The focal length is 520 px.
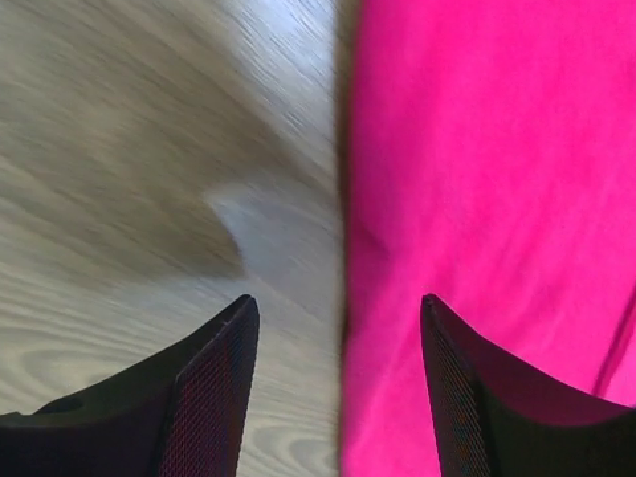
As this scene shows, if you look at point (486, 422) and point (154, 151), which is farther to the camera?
point (154, 151)

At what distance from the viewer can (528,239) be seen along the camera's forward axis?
19.2 cm

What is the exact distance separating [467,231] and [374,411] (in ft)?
0.289

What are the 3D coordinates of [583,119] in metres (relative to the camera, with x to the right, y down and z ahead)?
(0.089, -0.040, 0.168)

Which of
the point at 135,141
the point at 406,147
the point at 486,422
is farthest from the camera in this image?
the point at 406,147

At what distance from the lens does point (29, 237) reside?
0.134 metres

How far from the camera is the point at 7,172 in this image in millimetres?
124

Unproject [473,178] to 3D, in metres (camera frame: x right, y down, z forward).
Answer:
(0.051, -0.020, 0.166)

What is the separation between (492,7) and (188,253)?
0.107 metres

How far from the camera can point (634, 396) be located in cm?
29.1

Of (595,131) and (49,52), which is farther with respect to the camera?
(595,131)

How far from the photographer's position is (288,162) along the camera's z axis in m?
0.146

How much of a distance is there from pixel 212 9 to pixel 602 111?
13.0 centimetres

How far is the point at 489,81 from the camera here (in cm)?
14.7

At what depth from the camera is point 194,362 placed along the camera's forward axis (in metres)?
0.097

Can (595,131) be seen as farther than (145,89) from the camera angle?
Yes

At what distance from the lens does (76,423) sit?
2.49 inches

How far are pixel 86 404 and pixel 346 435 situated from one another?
166 millimetres

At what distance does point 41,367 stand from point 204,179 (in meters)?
0.075

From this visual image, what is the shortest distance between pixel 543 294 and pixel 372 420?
0.297 feet

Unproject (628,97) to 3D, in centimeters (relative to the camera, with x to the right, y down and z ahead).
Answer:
(10.6, -4.8, 16.9)

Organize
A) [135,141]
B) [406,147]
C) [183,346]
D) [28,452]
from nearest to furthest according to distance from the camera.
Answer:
[28,452], [183,346], [135,141], [406,147]

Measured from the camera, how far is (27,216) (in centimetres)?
13.1
